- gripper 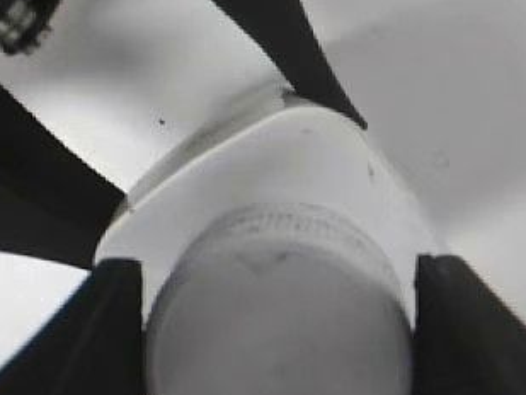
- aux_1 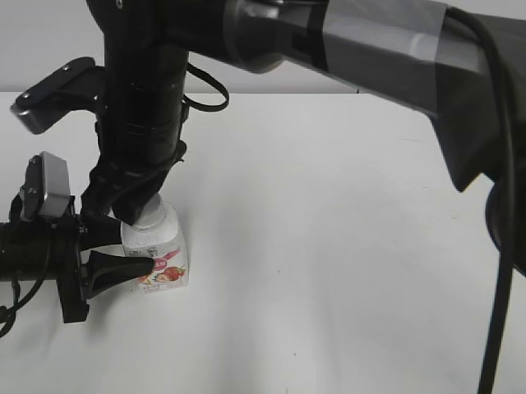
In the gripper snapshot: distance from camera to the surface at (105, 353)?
Estimated at 9.7cm.
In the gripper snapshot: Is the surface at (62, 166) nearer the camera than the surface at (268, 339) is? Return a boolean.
False
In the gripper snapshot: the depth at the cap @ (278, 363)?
About 12.0cm.
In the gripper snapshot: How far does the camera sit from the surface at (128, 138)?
It's roughly 25.4cm from the lens.
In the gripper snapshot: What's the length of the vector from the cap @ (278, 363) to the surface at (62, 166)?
About 7.6cm apart.
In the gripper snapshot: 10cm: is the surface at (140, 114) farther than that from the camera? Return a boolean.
True
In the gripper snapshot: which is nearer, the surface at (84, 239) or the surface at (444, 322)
The surface at (444, 322) is in front.
